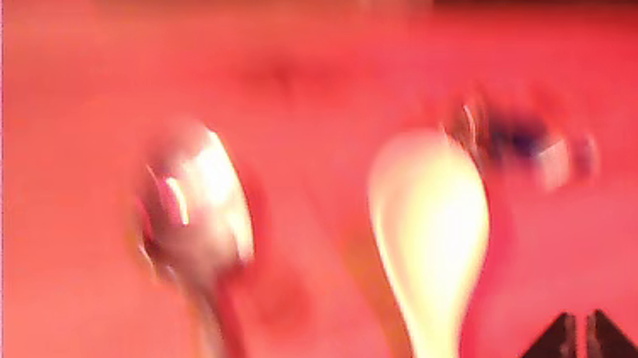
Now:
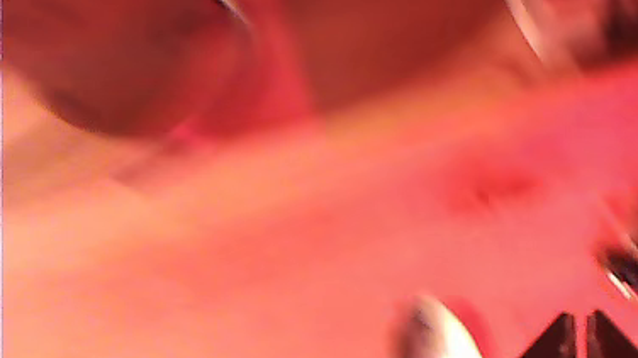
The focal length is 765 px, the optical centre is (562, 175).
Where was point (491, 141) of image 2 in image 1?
[300, 38]
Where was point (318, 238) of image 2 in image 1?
[69, 80]
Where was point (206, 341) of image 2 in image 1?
out of view
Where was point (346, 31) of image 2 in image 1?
out of view
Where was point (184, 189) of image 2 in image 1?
out of view
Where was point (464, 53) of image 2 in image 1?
out of view
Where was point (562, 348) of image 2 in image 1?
on the gripper
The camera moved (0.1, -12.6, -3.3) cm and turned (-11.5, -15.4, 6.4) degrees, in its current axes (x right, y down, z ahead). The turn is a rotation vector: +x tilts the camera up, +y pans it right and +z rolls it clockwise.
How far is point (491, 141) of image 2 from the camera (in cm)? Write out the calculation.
In image 1: (300, 38)
Lens distortion: small
With the camera's turn undone = (300, 38) rotated by (11.5, 15.4, -6.4) degrees = (486, -97)
Disparity in y = -97 - 141 = -238 px
Pixels from centre = -97 - 175 = -272 px
Depth = (focal length * move down - pixels from centre * move ahead) / disparity = (765 * (-12.6) - (-272) * (-3.3)) / (-238) = (-9639 - 897.6) / (-238) = -10536.6 / (-238) = 44.3 cm
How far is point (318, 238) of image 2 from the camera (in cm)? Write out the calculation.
In image 1: (69, 80)
Lens distortion: small
With the camera's turn undone = (69, 80) rotated by (11.5, 15.4, -6.4) degrees = (296, -19)
Disparity in y = -19 - 238 = -257 px
Pixels from centre = -19 - 175 = -194 px
Depth = (focal length * move down - pixels from centre * move ahead) / disparity = (765 * (-12.6) - (-194) * (-3.3)) / (-257) = (-9639 - 640.2) / (-257) = -10279.2 / (-257) = 40.0 cm
